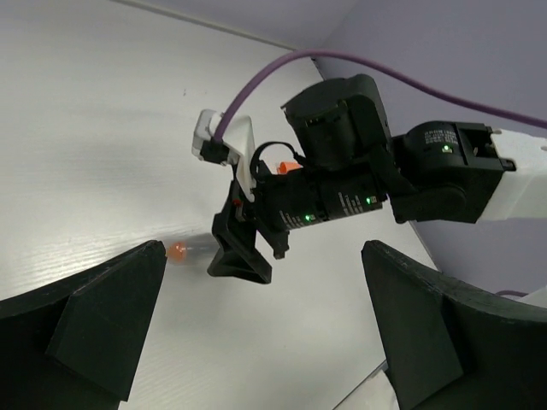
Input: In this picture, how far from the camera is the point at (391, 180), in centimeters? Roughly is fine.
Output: Roughly 25 centimeters from the viewpoint.
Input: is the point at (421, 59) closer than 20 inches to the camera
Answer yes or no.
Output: No.
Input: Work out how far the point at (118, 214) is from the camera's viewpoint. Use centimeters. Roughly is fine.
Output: Close to 37 centimeters.
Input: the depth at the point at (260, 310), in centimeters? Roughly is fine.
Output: Around 42 centimeters.
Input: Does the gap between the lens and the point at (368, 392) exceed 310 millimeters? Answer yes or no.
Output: Yes.
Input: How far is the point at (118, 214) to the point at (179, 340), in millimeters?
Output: My estimate is 152 millimeters.
